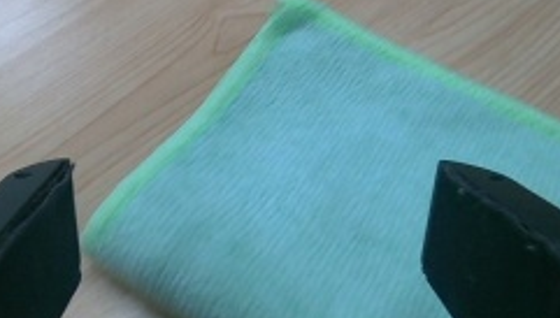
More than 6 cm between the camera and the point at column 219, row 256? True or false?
True
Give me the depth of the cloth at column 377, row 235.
15.6 cm
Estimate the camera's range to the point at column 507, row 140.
18.3 cm
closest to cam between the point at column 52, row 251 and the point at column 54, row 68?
The point at column 52, row 251
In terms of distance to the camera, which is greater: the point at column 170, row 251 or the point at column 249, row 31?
The point at column 249, row 31
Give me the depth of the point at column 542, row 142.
18.4 cm
